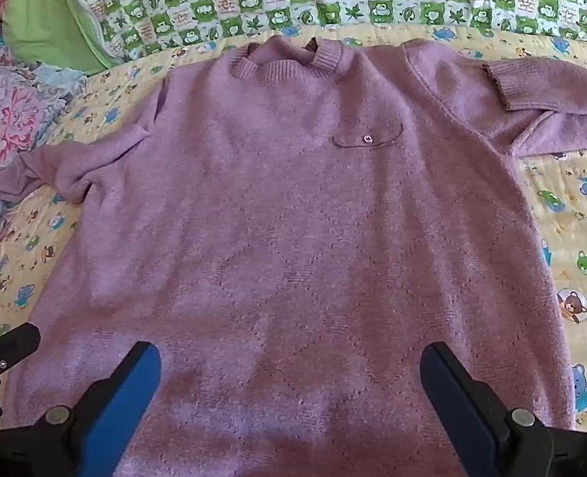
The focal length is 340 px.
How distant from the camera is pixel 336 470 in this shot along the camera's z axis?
0.557 ft

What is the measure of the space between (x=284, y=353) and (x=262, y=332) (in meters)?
0.024

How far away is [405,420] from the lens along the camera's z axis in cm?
17.3

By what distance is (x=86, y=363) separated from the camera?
23.8 cm

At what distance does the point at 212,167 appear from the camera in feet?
1.168

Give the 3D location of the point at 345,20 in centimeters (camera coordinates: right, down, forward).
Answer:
(8.1, -33.7, 45.1)

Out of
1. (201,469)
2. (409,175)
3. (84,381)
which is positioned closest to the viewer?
(201,469)

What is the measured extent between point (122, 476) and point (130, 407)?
16.9 centimetres

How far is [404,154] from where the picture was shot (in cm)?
31.4

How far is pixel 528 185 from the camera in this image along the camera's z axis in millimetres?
266

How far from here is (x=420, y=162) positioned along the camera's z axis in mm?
310

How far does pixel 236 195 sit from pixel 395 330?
7.66 inches

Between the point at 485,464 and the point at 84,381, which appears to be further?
the point at 84,381

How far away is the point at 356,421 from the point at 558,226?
0.232 meters

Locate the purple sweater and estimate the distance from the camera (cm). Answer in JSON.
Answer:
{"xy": [293, 239], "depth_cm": 28.6}

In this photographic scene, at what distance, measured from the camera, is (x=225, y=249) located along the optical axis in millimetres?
295

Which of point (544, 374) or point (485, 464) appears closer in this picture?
point (485, 464)

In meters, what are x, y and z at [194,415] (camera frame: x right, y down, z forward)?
(-0.066, 0.119, 0.202)
